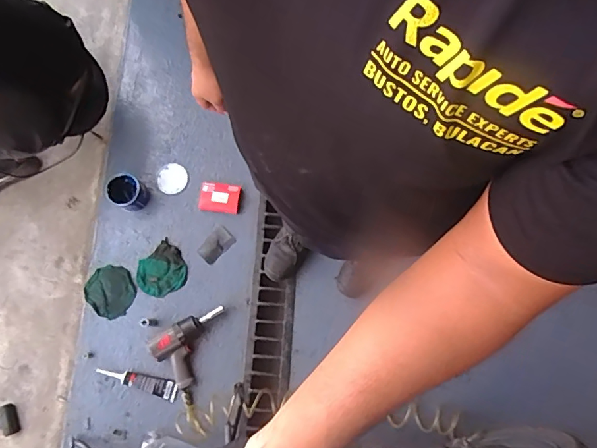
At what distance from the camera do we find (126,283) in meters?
1.427

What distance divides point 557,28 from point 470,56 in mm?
31

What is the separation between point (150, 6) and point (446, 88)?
165.6 centimetres

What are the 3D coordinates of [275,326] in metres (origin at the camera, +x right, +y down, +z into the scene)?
(-0.070, 0.317, 1.426)

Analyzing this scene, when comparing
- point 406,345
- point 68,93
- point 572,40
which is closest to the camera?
point 572,40

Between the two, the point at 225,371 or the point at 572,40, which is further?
the point at 225,371

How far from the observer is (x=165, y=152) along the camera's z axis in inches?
59.95

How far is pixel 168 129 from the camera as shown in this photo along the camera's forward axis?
154.4cm

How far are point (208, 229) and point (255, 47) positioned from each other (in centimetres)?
121.4

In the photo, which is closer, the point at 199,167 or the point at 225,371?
the point at 225,371

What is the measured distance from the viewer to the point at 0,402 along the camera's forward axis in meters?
1.374

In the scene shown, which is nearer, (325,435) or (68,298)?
(325,435)

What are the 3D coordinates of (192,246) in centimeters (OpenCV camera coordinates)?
(-33.5, 7.0, 146.1)

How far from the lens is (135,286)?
1438 millimetres

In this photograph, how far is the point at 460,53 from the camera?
187 millimetres

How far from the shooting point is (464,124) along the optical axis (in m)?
0.214

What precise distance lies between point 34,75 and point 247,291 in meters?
0.834

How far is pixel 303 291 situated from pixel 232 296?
0.221 meters

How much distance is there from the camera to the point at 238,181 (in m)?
1.482

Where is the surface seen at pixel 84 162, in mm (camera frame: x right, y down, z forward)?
(-697, -200, 1497)

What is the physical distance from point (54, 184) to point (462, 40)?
5.313 ft

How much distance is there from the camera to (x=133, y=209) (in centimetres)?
144.3

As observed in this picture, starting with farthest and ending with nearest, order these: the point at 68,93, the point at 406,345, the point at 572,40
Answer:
the point at 68,93, the point at 406,345, the point at 572,40
